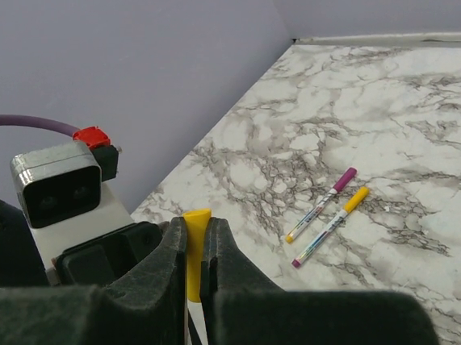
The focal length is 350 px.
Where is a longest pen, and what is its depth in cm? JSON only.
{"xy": [364, 191], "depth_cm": 46.3}
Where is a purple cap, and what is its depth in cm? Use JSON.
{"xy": [349, 174], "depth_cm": 49.4}
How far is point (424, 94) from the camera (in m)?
0.52
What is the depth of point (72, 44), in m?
0.64
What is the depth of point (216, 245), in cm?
10.7
